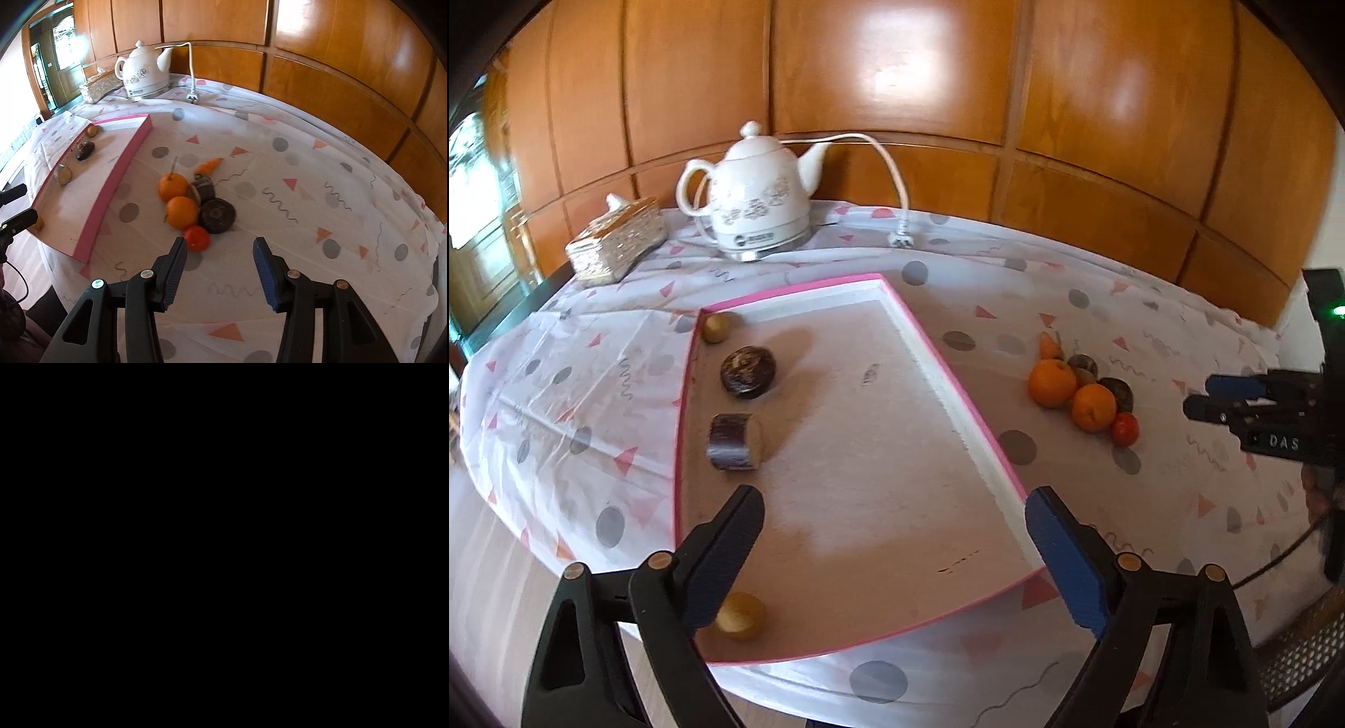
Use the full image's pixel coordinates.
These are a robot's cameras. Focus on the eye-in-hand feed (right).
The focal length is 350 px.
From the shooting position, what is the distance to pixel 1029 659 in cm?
13.4

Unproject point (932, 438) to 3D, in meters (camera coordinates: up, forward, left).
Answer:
(-0.033, 0.234, -0.026)

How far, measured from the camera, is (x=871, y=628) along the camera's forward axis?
0.147 m

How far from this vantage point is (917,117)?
396 millimetres

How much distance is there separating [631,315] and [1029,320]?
47.9cm

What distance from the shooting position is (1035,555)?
0.168 meters

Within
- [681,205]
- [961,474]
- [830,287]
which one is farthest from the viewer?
[681,205]

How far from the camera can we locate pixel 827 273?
0.366 metres

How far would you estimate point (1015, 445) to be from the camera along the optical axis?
0.238m

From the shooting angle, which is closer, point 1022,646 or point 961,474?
point 1022,646

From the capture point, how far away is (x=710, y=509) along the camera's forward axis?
0.609 feet

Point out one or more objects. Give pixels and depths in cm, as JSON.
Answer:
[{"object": "patterned tissue box", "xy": [617, 241], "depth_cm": 38.8}, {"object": "dark round fruit", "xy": [748, 373], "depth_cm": 23.9}, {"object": "white electric kettle", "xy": [759, 202], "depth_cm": 37.7}, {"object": "pink-rimmed tray", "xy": [956, 412], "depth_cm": 23.6}]

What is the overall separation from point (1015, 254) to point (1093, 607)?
1.596 feet

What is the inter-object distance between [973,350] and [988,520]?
0.533 feet

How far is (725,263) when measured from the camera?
1.366 feet

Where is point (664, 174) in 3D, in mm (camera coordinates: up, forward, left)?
(453, 493, 479)

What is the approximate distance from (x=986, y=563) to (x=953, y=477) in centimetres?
5.9

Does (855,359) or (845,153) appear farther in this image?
(845,153)
